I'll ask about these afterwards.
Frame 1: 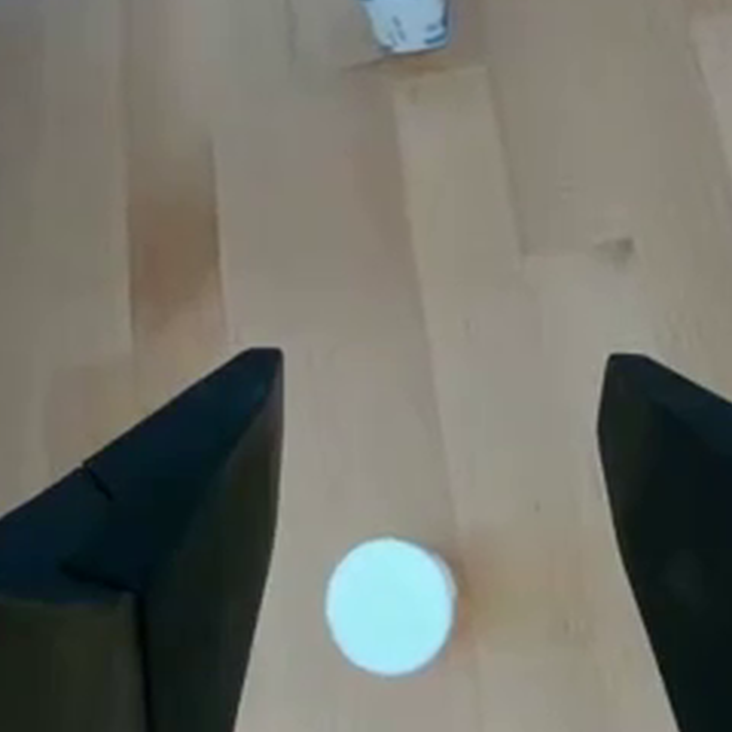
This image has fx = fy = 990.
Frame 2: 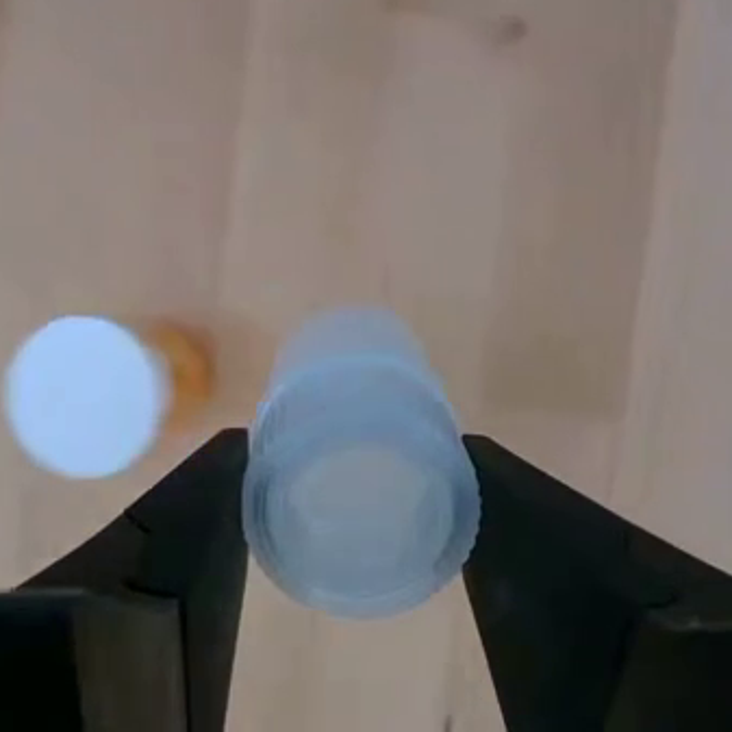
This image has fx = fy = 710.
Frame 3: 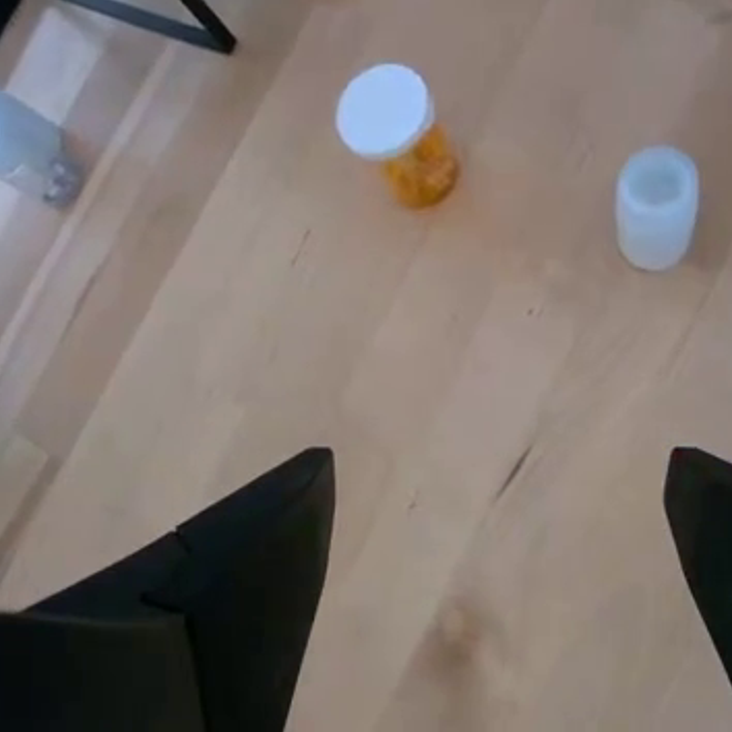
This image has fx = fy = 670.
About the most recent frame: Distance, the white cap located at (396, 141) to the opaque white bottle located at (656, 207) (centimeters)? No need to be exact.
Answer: 12
